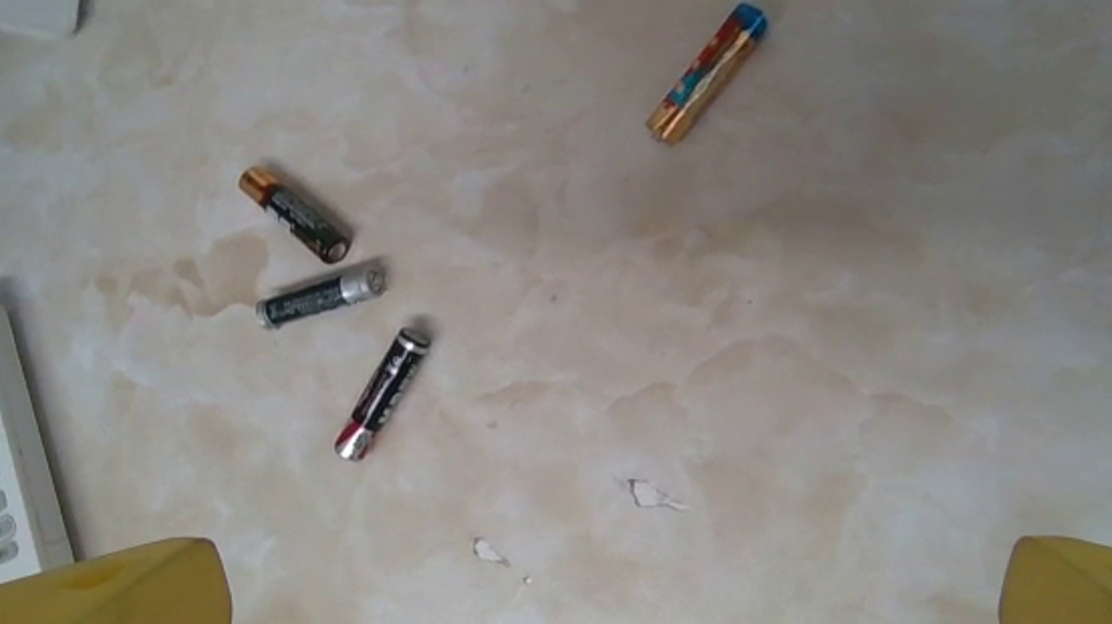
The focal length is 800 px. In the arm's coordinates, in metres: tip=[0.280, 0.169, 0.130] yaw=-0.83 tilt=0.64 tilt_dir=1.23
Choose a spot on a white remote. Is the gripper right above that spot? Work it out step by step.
White remote: at (17, 536)
Spot straight below the gripper: (764, 458)
Error right in the image: about -0.248 m
Error up in the image: about -0.033 m
Image right, in the arm's axes = (cos(yaw), sin(yaw)) = (cos(-0.83), sin(-0.83)) = (0.675, -0.738)
Image up, in the arm's axes = (-sin(yaw), cos(yaw)) = (0.738, 0.675)
Move = error right * image right + error up * image up = -0.248 * (0.675, -0.738) + (-0.033) * (0.738, 0.675) = (-0.192, 0.161) m
Target = tip + move = (0.280, 0.169) + (-0.192, 0.161) = (0.088, 0.330) m
Distance to move = sqrt((-0.192)^2 + 0.161^2) = 0.251 m
Lined up (within 0.02 m)? 0.251 >= 0.02, so no
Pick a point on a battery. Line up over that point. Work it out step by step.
Battery: at (411, 345)
Spot straight below the gripper: (764, 458)
Error right in the image: about -0.100 m
Error up in the image: about 0.031 m
Image right, in the arm's axes = (cos(yaw), sin(yaw)) = (cos(-0.83), sin(-0.83)) = (0.675, -0.738)
Image up, in the arm's axes = (-sin(yaw), cos(yaw)) = (0.738, 0.675)
Move = error right * image right + error up * image up = -0.100 * (0.675, -0.738) + 0.031 * (0.738, 0.675) = (-0.045, 0.095) m
Target = tip + move = (0.280, 0.169) + (-0.045, 0.095) = (0.235, 0.264) m
Distance to move = sqrt((-0.045)^2 + 0.095^2) = 0.105 m
Lined up already (within 0.02 m)? 0.105 >= 0.02, so no
